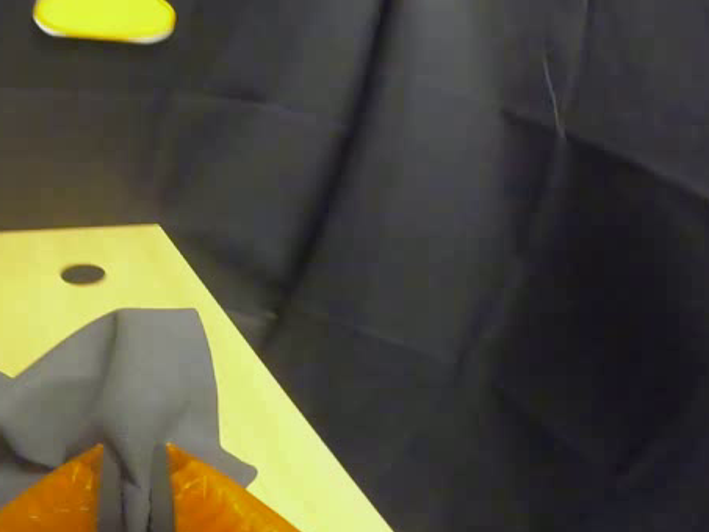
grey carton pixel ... No grey carton in this image.
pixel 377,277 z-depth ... 69.3 centimeters.
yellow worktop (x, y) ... 2,287
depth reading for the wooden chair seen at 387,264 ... Wooden chair not found.
